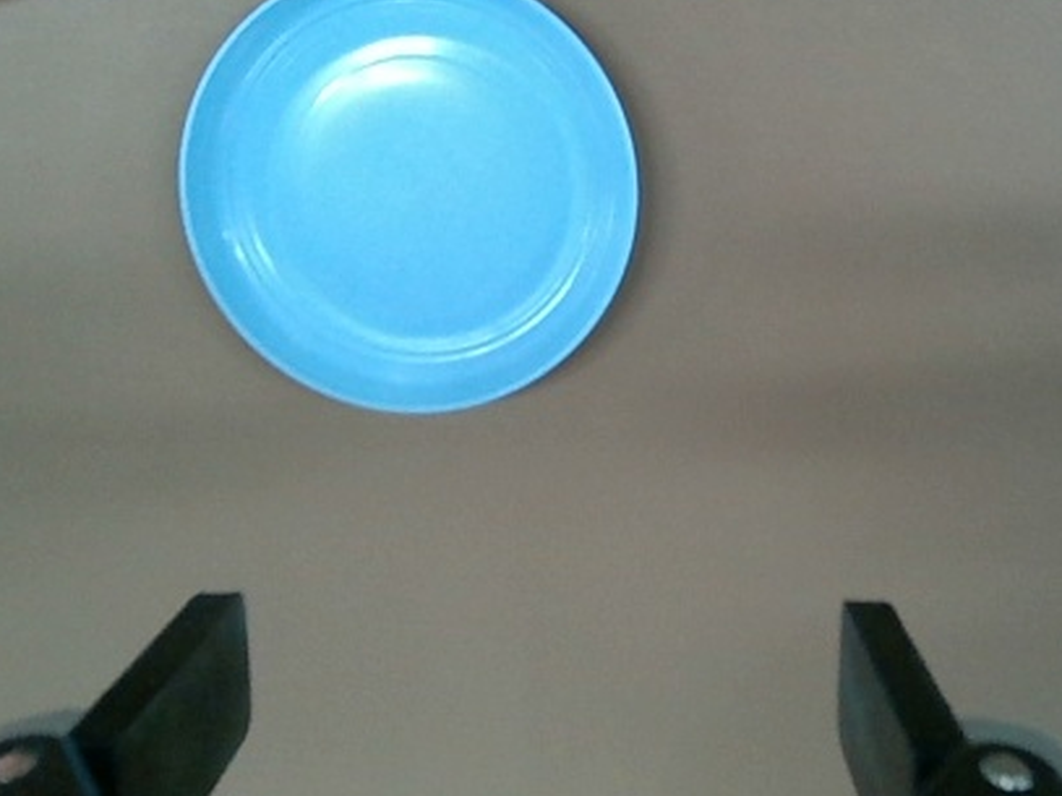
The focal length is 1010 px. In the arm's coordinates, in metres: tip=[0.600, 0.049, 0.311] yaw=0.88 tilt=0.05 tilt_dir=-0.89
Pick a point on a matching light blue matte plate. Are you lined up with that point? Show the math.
Matching light blue matte plate: at (410, 183)
Going straight down, the gripper lands at: (595, 283)
Gap right in the picture ≈ -0.082 m
Gap up in the picture ≈ 0.045 m
Picture right, in the arm's axes = (cos(yaw), sin(yaw)) = (cos(0.88), sin(0.88)) = (0.637, 0.771)
Picture up, in the arm's axes = (-sin(yaw), cos(yaw)) = (-0.771, 0.637)
Move = gap right · picture right + gap up · picture up = -0.082 · (0.637, 0.771) + 0.045 · (-0.771, 0.637) = (-0.087, -0.035) m
New position = tip + move = (0.600, 0.049) + (-0.087, -0.035) = (0.513, 0.014) m
Length of the move = √((-0.087)² + (-0.035)²) = 0.094 m
Lined up (within 0.02 m)? 0.094 ≥ 0.02, so no
